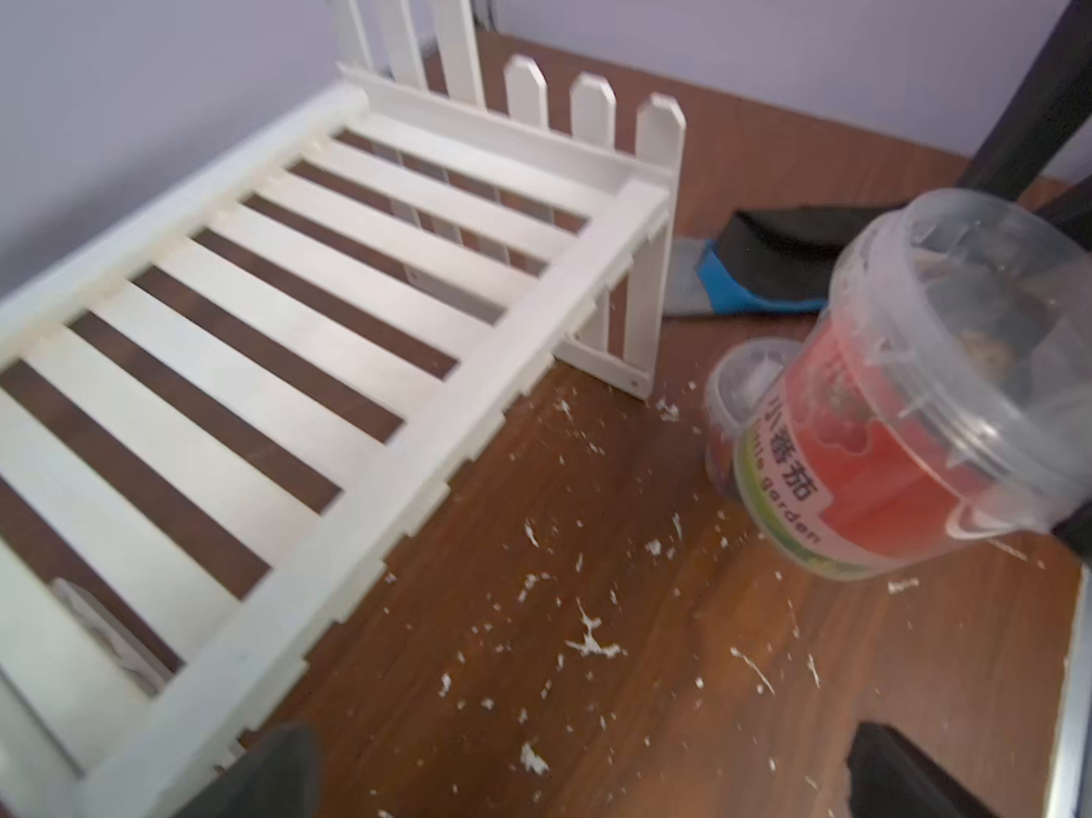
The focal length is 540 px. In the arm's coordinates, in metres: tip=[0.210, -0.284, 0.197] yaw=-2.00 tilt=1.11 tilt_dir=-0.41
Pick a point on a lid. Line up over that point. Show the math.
Lid: at (993, 402)
Spot straight below the gripper: (588, 815)
Gap right in the image: about 0.069 m
Gap up in the image: about 0.037 m
Image right, in the arm's axes = (cos(yaw), sin(yaw)) = (cos(-2.00), sin(-2.00)) = (-0.416, -0.909)
Image up, in the arm's axes = (-sin(yaw), cos(yaw)) = (0.909, -0.416)
Move = gap right * image right + gap up * image up = 0.069 * (-0.416, -0.909) + 0.037 * (0.909, -0.416) = (0.005, -0.078) m
Target = tip + move = (0.210, -0.284) + (0.005, -0.078) = (0.215, -0.362) m
Length of the move = sqrt(0.005^2 + (-0.078)^2) = 0.078 m
Lined up already (within 0.02 m)? 0.078 >= 0.02, so no
